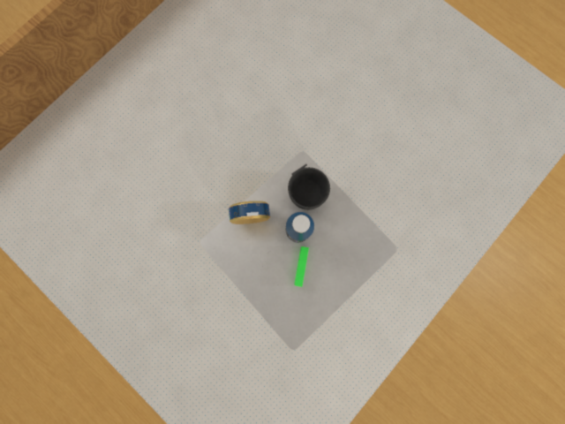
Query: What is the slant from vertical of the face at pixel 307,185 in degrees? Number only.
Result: 90
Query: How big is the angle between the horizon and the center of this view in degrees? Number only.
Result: 81
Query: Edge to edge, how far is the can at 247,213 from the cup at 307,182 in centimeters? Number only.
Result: 4.5
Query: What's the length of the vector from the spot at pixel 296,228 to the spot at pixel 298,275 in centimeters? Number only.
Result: 13.0
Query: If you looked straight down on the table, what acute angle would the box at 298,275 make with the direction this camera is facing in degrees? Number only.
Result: 13
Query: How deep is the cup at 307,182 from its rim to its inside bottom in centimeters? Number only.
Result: 5.7
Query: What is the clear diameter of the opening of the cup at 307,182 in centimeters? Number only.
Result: 8.0
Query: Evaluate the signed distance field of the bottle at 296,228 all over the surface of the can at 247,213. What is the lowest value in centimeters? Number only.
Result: 3.6
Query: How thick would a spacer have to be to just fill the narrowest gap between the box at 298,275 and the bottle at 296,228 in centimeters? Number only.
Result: 0.9
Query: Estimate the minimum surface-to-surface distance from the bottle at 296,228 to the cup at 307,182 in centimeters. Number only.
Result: 1.3
